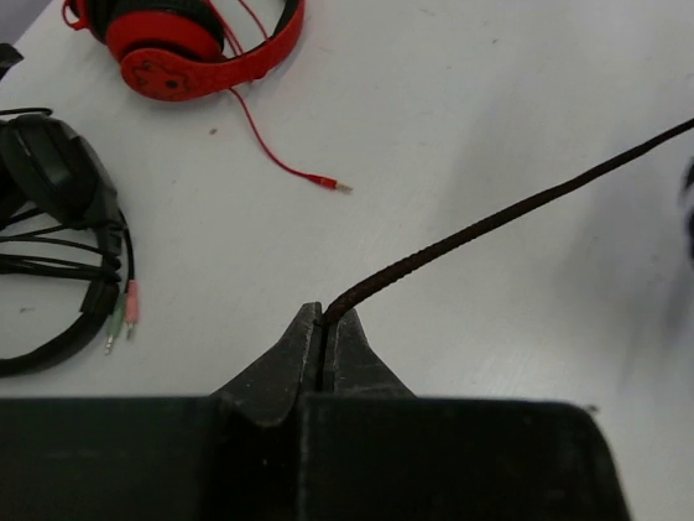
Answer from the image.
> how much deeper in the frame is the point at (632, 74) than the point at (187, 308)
It's 5.8 cm deeper.
